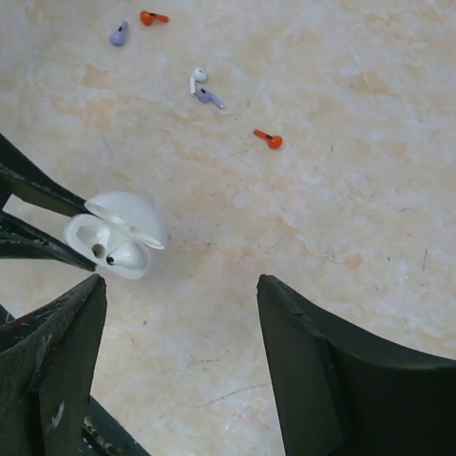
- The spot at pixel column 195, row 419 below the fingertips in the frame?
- yes
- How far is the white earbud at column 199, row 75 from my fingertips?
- 32.9cm
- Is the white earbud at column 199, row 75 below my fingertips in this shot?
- no
